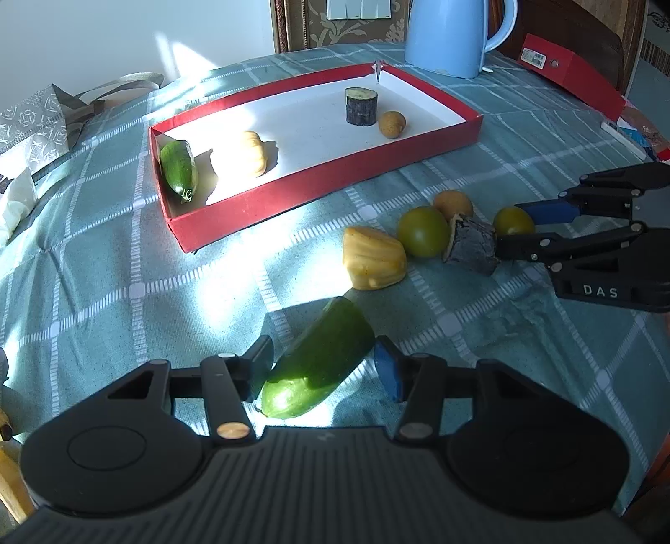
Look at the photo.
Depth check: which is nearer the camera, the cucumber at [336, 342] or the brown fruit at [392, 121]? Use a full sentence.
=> Depth-wise, of the cucumber at [336, 342] and the brown fruit at [392, 121], the nearer is the cucumber.
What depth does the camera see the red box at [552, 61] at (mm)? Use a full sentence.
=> From where the picture was taken, the red box at [552, 61] is about 452 mm away.
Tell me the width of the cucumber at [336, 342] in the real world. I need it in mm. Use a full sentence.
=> The cucumber at [336, 342] is roughly 28 mm across.
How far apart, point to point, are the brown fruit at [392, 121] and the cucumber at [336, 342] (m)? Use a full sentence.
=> The distance of the brown fruit at [392, 121] from the cucumber at [336, 342] is about 0.233 m.
